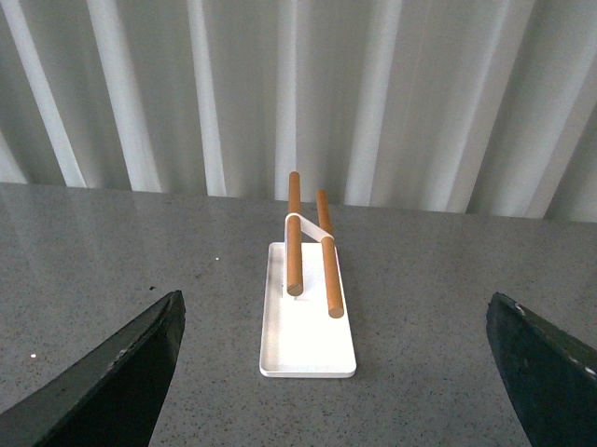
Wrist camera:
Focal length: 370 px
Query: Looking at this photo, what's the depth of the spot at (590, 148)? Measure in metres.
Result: It's about 0.675m away.
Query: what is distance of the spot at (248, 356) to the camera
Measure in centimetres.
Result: Roughly 42.2cm from the viewpoint.
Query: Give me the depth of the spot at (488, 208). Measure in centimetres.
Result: Roughly 76.4cm from the viewpoint.
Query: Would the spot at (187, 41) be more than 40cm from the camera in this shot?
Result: yes
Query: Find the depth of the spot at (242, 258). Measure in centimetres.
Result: Around 57.8cm.
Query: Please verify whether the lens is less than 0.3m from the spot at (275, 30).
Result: no
